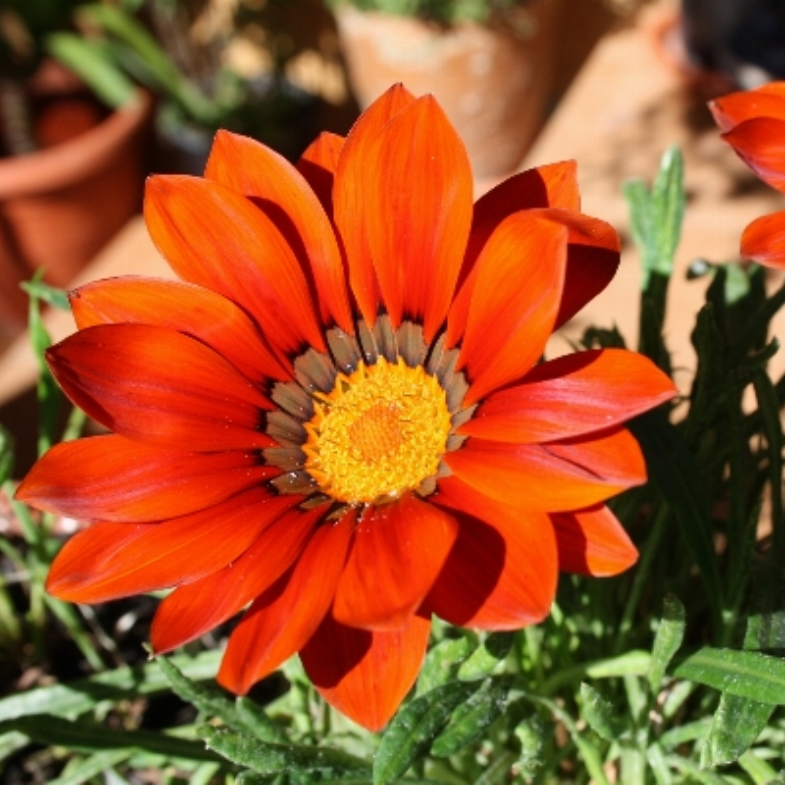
<question>the depth at the orange petal at (x=136, y=479)?</question>
<answer>About 19.0 cm.</answer>
<question>Which is further off, the yellow flower center at (x=377, y=432) or pixel (x=171, y=511)?</question>
<answer>Probably the yellow flower center at (x=377, y=432).</answer>
<question>If I'm looking through this camera, how far away is the narrow green leaf blade at (x=681, y=495)?</question>
<answer>21.9 cm.</answer>
